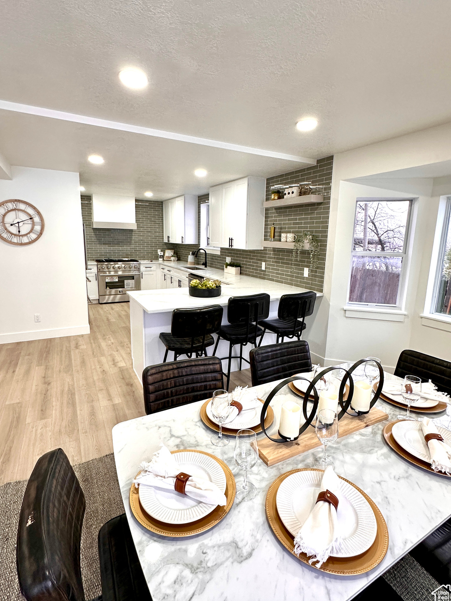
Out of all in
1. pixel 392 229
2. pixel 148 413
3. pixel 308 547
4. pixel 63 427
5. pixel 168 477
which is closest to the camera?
pixel 308 547

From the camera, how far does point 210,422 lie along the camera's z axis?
51.7 inches

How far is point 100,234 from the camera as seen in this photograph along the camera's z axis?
7063 millimetres

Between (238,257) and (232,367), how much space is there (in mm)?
2321

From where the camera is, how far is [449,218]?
3.11 metres

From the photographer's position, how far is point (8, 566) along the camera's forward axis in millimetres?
1426

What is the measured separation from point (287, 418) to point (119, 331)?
4.24m

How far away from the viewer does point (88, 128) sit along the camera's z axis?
2445 millimetres

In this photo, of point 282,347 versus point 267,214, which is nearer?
point 282,347

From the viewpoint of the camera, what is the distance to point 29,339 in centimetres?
431

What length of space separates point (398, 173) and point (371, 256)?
3.05ft

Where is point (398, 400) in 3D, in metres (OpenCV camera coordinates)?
(0.87, 0.50, 1.53)

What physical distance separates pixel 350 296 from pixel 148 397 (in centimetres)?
288

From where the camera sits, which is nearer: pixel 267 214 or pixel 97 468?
pixel 97 468

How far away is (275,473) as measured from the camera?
1.06 meters

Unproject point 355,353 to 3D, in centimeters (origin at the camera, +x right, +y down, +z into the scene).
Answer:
(158, 64, 366)

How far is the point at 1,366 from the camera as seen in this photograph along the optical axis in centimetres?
348

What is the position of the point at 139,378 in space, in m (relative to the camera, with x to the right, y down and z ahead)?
(-0.95, 0.85, 3.27)

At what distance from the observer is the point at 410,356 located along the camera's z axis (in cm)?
200

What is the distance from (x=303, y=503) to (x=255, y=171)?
3.88 metres

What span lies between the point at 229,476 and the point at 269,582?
31 centimetres

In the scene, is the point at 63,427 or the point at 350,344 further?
the point at 350,344

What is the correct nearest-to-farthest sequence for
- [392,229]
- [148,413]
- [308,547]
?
[308,547] → [148,413] → [392,229]
